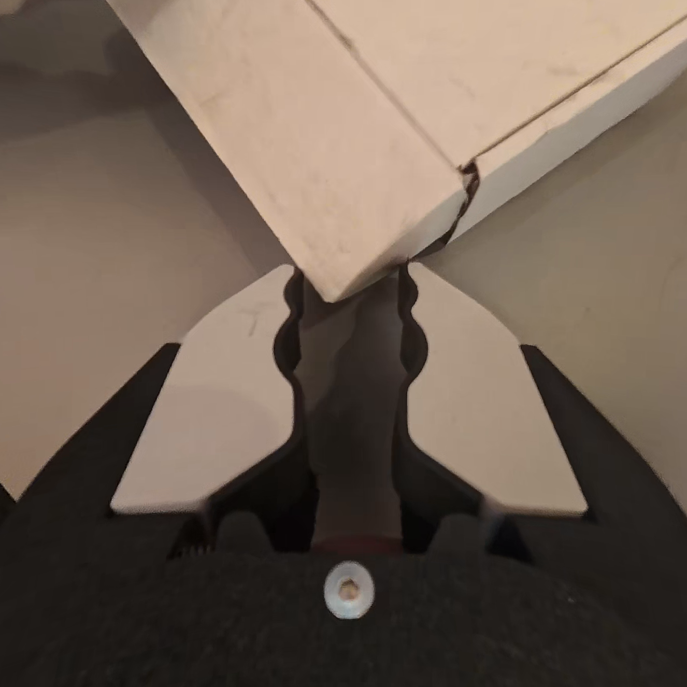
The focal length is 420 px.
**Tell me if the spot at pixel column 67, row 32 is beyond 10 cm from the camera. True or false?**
True

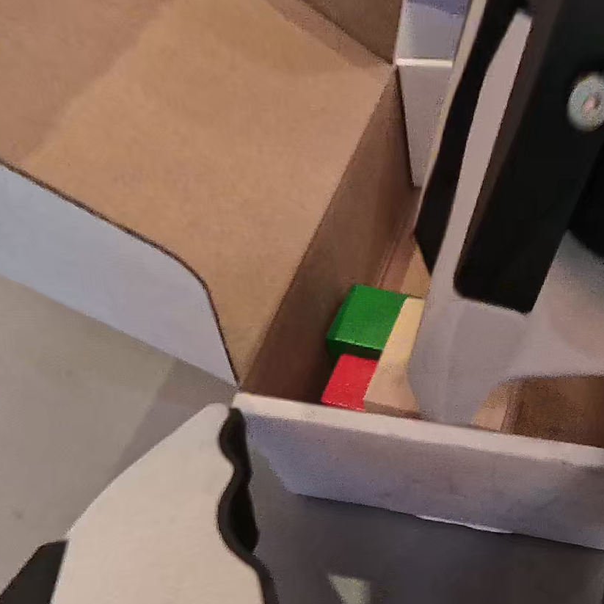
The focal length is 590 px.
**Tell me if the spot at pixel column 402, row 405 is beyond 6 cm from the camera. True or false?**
True

